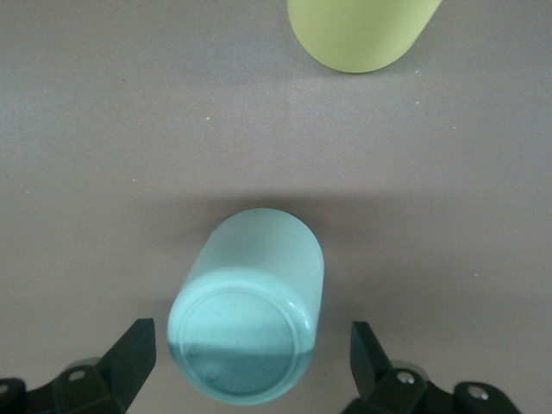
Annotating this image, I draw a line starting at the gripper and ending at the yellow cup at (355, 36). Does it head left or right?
Right.
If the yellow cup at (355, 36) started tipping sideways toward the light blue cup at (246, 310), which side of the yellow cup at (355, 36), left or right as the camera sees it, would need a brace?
Left.
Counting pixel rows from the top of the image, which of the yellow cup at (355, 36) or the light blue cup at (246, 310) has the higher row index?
The light blue cup.
